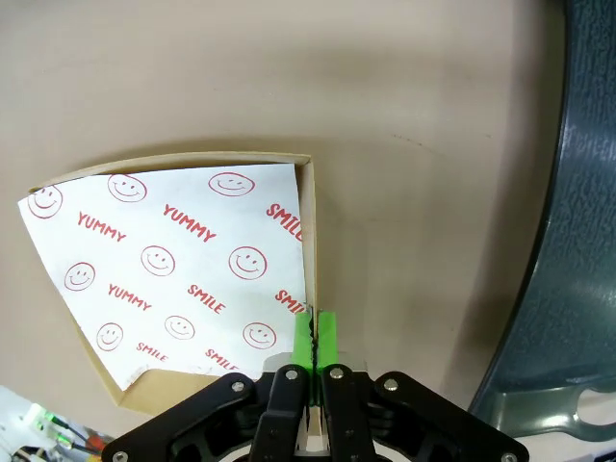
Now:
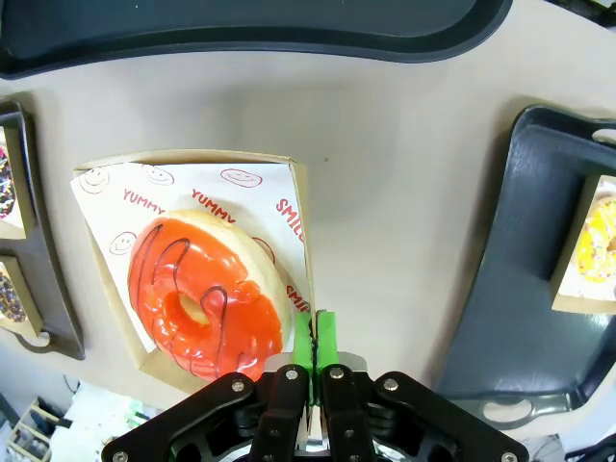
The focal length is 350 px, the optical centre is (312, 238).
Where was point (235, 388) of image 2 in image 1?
on the gripper
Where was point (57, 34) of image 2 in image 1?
out of view
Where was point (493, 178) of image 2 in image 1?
out of view
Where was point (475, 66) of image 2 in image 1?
out of view
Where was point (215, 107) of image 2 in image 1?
out of view
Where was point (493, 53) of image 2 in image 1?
out of view
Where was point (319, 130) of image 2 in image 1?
out of view
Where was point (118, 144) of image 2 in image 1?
out of view
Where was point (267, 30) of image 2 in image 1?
out of view
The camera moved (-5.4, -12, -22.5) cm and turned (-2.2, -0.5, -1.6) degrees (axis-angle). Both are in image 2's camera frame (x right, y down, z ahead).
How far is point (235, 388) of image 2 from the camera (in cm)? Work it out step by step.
Match in image 1: it moves with the camera, so can't triangulate
Estimated depth ≈ 9.6 cm
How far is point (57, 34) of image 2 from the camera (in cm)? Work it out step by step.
Match in image 1: out of view, so can't triangulate
Estimated depth ≈ 24.9 cm
